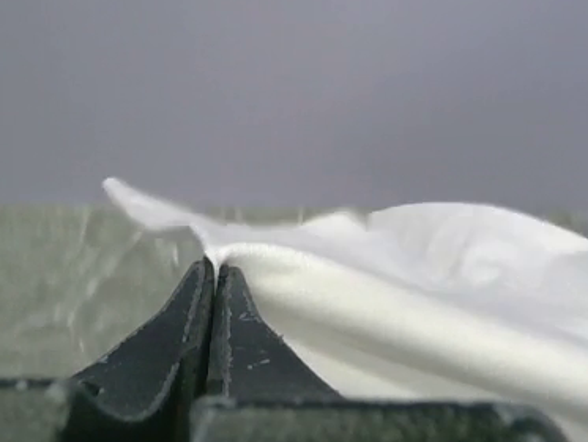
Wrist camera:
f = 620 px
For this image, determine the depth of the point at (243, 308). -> 11.2 cm
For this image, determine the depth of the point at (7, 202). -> 70.0 cm
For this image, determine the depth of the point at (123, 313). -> 66.5 cm
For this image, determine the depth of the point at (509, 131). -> 83.0 cm
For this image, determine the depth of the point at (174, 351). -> 9.0 cm
